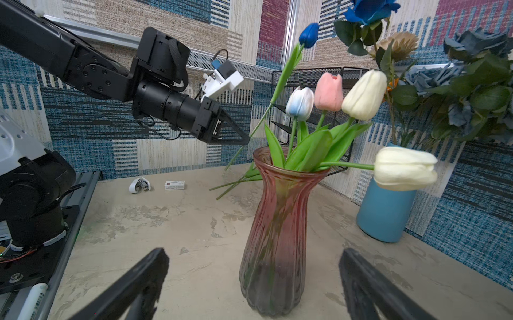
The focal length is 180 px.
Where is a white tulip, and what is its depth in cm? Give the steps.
Location: (405, 171)
Opposite edges: (405, 148), (405, 190)
Size in pixels = 190 - 148 = 42 px
True size ~ 3.4 cm
Distance from the camera = focal length * true size / size in pixels = 180 * 3.4 / 42 = 14.6 cm
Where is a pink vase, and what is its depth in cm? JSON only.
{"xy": [271, 274], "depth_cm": 24.6}
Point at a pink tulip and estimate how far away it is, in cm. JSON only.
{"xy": [328, 99], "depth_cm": 22.4}
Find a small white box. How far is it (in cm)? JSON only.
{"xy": [171, 184], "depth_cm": 56.1}
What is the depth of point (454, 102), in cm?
34.2
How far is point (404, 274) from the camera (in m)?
0.358
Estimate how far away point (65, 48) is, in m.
0.238
